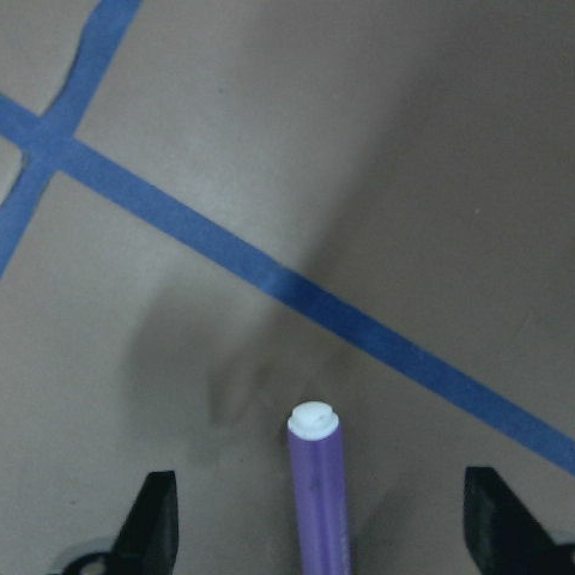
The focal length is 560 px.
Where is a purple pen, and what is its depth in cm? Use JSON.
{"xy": [315, 443], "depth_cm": 16.1}
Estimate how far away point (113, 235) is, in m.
0.157
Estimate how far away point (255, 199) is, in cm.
15.4
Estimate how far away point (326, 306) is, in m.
0.162
